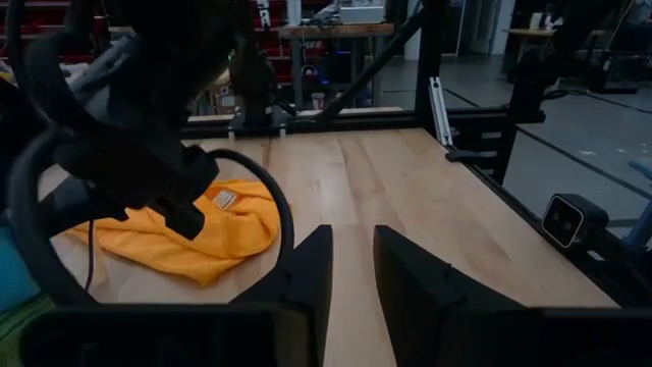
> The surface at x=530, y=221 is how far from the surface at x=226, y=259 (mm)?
Approx. 352 mm.
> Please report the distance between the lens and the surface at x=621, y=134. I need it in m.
Approx. 2.749 m.
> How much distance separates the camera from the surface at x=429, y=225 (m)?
Approx. 0.394 m.
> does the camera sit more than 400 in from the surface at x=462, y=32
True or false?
False.
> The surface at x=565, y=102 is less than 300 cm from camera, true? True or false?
False.
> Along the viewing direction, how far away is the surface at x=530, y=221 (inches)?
Approx. 15.4 in.
